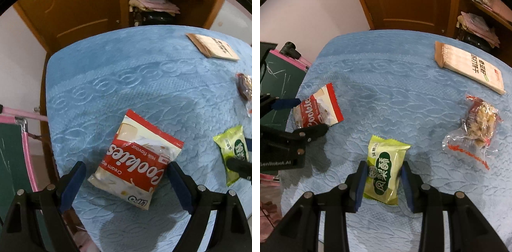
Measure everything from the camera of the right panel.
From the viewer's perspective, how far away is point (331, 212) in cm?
4.9

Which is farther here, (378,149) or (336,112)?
(336,112)

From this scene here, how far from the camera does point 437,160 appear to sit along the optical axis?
11.9 cm

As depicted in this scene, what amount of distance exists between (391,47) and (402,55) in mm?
29

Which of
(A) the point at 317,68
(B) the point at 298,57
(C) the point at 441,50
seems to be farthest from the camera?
(B) the point at 298,57

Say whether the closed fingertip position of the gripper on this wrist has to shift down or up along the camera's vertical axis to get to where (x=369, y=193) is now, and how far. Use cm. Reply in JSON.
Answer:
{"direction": "down", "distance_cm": 2.7}

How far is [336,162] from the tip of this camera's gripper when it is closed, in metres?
0.064

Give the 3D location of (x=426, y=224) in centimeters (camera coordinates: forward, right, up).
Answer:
(4.3, 2.2, -5.1)

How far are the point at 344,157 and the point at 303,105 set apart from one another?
108 mm

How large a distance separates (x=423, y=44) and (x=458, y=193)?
0.207m

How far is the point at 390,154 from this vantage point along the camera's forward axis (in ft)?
0.372

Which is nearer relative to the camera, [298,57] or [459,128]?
[459,128]

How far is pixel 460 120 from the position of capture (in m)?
0.123

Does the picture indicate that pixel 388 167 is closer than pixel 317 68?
Yes

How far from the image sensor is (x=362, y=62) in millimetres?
168

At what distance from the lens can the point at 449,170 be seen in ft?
0.371

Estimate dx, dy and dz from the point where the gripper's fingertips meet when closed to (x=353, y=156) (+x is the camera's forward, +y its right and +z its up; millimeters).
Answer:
(10, -38, 8)

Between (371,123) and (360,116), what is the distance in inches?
0.68

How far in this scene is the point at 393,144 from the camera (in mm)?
119

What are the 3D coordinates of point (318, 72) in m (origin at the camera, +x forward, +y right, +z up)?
(0.184, -0.128, 0.105)

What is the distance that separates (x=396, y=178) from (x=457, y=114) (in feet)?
0.335

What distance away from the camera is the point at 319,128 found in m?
0.137

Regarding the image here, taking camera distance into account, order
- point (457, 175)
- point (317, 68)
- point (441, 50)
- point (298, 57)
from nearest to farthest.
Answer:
point (457, 175) → point (441, 50) → point (317, 68) → point (298, 57)

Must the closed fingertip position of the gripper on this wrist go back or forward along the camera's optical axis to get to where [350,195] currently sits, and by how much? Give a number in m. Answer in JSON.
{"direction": "back", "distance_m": 0.057}

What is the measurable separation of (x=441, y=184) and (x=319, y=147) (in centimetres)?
16.7

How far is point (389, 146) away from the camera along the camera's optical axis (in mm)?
116

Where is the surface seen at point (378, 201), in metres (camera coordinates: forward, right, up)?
(0.120, -0.009, -0.089)
